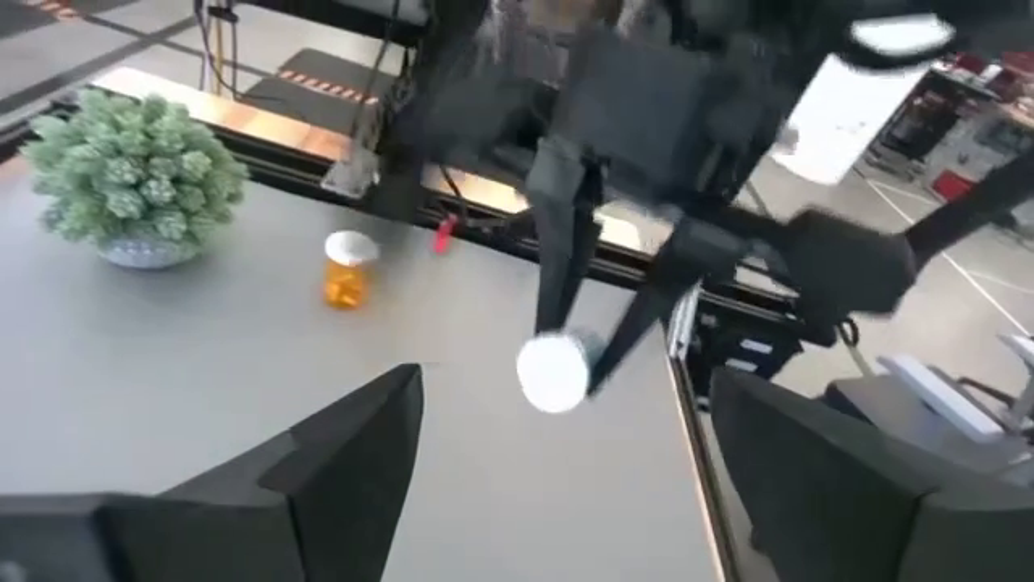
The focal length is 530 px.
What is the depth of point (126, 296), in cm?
43.7
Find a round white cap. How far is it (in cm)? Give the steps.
Pixel: (551, 358)
Opposite edges: (553, 333), (553, 413)
Span in pixels = 413 - 333 = 80 px
Real span ≈ 2.9 cm
Depth = focal length × real span / span in pixels = 530 × 2.9 / 80 = 19.2 cm
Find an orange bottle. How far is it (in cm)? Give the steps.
Pixel: (349, 248)
Opposite edges: (351, 231), (351, 307)
Span in pixels = 307 - 231 = 76 px
Real span ≈ 7.3 cm
Depth = focal length × real span / span in pixels = 530 × 7.3 / 76 = 50.9 cm
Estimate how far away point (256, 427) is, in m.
0.39
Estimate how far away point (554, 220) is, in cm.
20.6
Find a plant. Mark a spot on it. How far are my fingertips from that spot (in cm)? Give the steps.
Where the fingertips would meet: at (570, 387), depth ≈ 11.0 cm
Plant: at (141, 177), depth ≈ 39.1 cm
Forward = object depth - fingertip depth = 39.1 - 11.0 = 28.1 cm
Right of the fingertips ≈ -29.7 cm
Down from the fingertips ≈ -10.9 cm
Distance = √(forward² + right² + down²) = √(28.1² + (-29.7)² + (-10.9)²) = 42.3 cm
